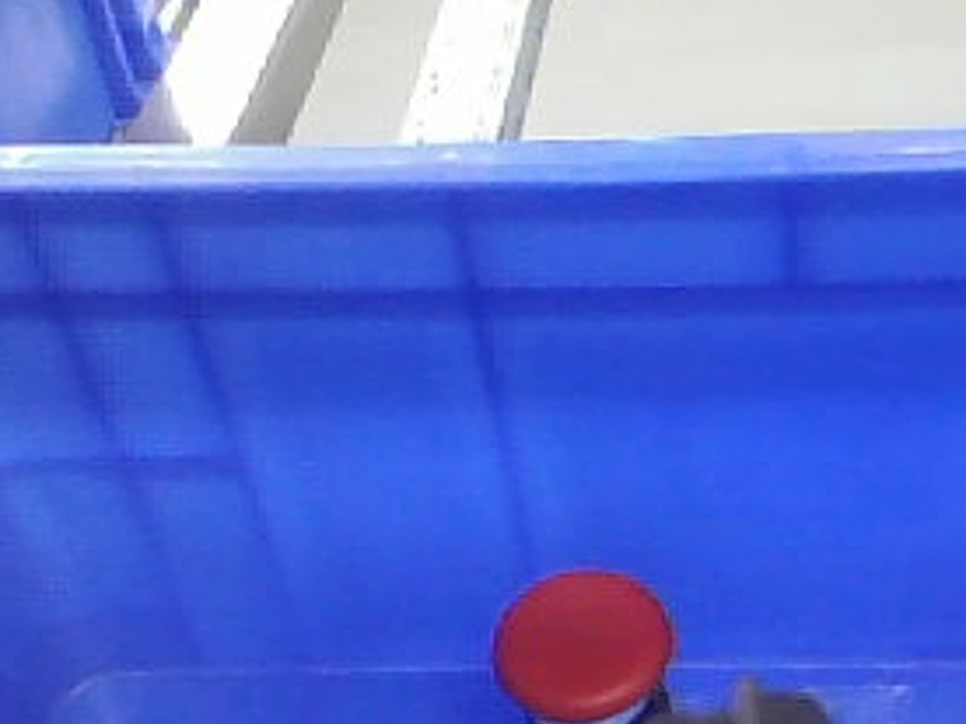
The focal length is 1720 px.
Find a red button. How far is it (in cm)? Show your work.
Location: (586, 641)
Endpoints: (525, 706), (643, 587)
Span in the image = sqrt((643 - 525)^2 + (706 - 587)^2) = 168 px
Physical span ≈ 3.7 cm
Distance = focal length * physical span / span in the image = 1720 * 3.7 / 168 = 37.9 cm
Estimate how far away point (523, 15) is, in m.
0.768
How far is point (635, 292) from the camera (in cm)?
37.2
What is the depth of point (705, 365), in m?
0.385
